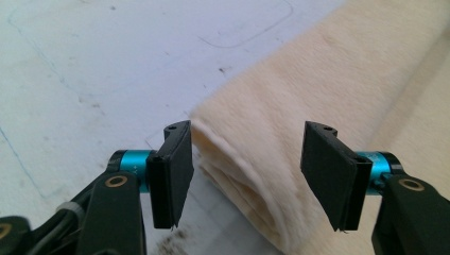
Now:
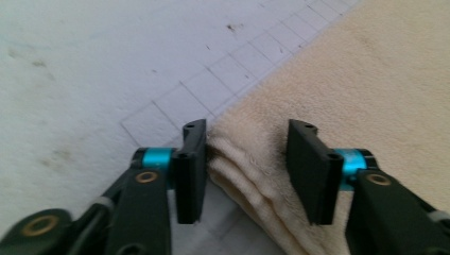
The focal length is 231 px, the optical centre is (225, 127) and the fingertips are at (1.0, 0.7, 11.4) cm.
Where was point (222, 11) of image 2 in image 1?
[216, 58]
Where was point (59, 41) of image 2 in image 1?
[107, 90]
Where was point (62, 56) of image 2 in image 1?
[109, 100]
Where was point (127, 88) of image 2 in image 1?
[150, 118]
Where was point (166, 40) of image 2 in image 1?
[175, 83]
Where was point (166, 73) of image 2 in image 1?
[174, 106]
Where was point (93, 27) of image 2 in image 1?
[128, 78]
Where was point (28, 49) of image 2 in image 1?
[89, 97]
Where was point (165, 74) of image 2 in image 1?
[174, 107]
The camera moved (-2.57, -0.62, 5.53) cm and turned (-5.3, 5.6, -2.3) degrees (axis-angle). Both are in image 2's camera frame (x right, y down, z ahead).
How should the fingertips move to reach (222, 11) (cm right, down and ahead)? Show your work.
Match in image 1: (216, 58)
Lens distortion: small
Without the rotation = (216, 58) rotated by (5.3, -5.6, 2.3) degrees = (196, 33)
Disparity in x = 196 − 222 = -26 px
Pixels from centre = 196 − 225 = -29 px
Depth = (focal length × move right − pixels from centre × move ahead) / disparity = (231 × (-2.57) − (-29) × 5.53) / (-26) = (-593.67 − (-160.37)) / (-26) = -433.3 / (-26) = 16.7 cm
Right of the camera = (x − centre x) × depth / focal length = (222 − 225) × 16.7 / 231 = -0.2 cm
Down from the camera = (y − centre y) × depth / focal length = (11 − 127) × 16.7 / 231 = -8.4 cm
From the fingertips = (right, down, depth) − fingertips = (-0.2, -8.4, 16.7) − (1.0, 0.7, 11.4) = (-1.2, -9.1, 5.3) cm
Between the fingers? no
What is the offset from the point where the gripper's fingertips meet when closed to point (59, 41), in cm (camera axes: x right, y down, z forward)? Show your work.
Match in image 1: (107, 90)
Lens distortion: small
Without the rotation = (107, 90) rotated by (5.3, -5.6, 2.3) degrees = (76, 59)
Disparity in y = 59 − 41 = 18 px
Pixels from centre = 59 − 127 = -68 px
Depth = (focal length × move down − pixels from centre × move ahead) / disparity = (231 × (-0.62) − (-68) × 5.53) / 18 = (-143.22 − (-376.04)) / 18 = 232.82 / 18 = 12.9 cm
Right of the camera = (x − centre x) × depth / focal length = (59 − 225) × 12.9 / 231 = -9.3 cm
Down from the camera = (y − centre y) × depth / focal length = (41 − 127) × 12.9 / 231 = -4.8 cm
From the fingertips = (right, down, depth) − fingertips = (-9.3, -4.8, 12.9) − (1.0, 0.7, 11.4) = (-10.3, -5.5, 1.5) cm
Between the fingers? no
